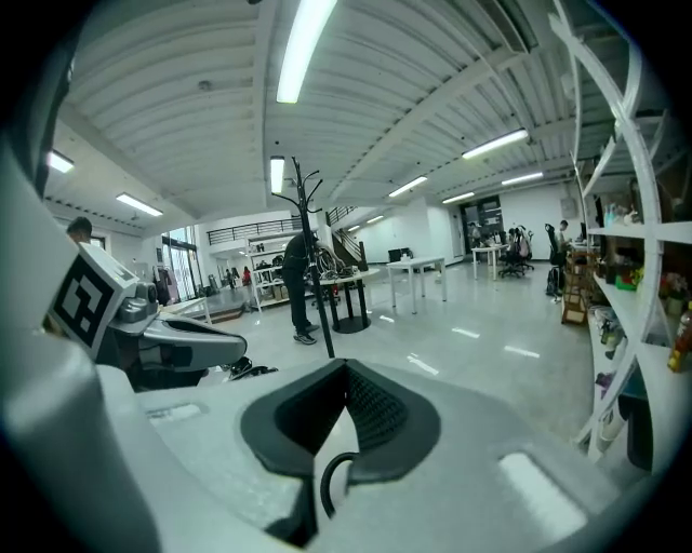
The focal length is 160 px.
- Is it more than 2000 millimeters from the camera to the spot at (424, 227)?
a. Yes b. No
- a.
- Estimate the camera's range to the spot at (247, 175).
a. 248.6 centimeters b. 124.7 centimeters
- a.
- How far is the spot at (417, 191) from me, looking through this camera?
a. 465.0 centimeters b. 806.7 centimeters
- a.
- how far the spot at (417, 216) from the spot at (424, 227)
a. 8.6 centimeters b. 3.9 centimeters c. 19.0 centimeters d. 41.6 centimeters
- d.
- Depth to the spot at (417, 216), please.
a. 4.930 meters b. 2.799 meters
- a.
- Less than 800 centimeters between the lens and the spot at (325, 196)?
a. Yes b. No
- a.
